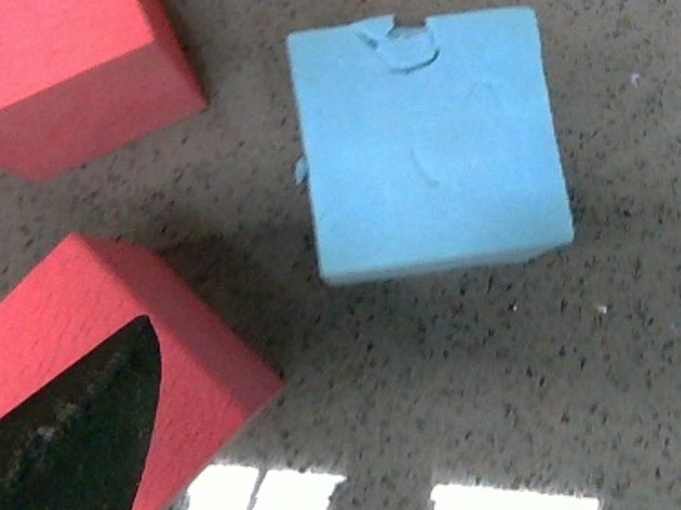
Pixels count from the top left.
Tell me how far into the scene the spot at [289, 441] sits, measured from the camera.
1: 0.778 m
2: 0.410 m
3: 0.216 m
Answer: 3: 0.216 m
Is the spot at [602, 294] set back farther from the camera than the spot at [329, 218]?
1: Yes
2: No
Answer: 1: Yes
Checking: how far is the spot at [169, 207] from my camera right now?
1: 0.224 m
2: 0.107 m
3: 0.051 m
Answer: 1: 0.224 m
Is it more than 0.1 m from the camera to the spot at [396, 138]?
1: Yes
2: No
Answer: 1: Yes
From the camera's point of view, is the spot at [513, 451] more than 0.1 m away?
1: Yes
2: No
Answer: 1: Yes
